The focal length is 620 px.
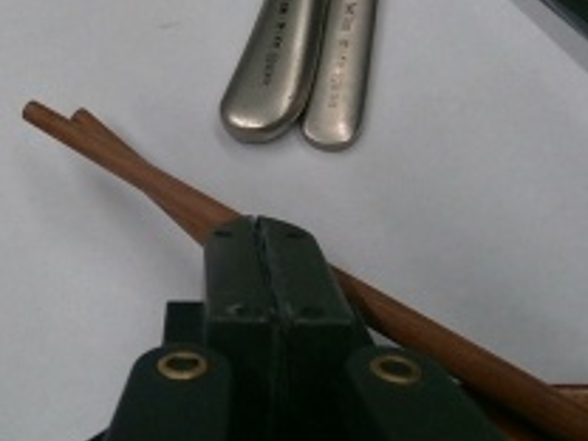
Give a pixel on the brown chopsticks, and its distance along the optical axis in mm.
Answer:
(139,171), 125 mm

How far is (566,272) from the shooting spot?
122 millimetres

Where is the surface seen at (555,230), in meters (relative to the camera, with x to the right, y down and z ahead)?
(0.049, 0.002, 0.126)

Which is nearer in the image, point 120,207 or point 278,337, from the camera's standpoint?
point 278,337

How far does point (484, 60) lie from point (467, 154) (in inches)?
0.99

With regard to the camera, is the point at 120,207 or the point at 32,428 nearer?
the point at 32,428

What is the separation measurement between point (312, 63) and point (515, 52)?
45 mm

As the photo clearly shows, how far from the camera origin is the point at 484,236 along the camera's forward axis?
0.125 metres

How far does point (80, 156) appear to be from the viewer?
0.131 m

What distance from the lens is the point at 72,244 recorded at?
0.122 metres

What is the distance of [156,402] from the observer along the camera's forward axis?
0.199 ft

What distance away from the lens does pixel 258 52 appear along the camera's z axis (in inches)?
5.55

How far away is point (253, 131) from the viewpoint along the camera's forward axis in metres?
0.131

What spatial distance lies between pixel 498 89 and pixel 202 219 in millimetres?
71

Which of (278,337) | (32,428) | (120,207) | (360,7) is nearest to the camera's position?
(278,337)

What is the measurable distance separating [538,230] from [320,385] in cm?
7.0

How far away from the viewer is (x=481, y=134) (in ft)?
0.444

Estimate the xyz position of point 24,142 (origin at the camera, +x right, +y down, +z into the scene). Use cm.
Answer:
(-6.2, -1.8, 13.3)
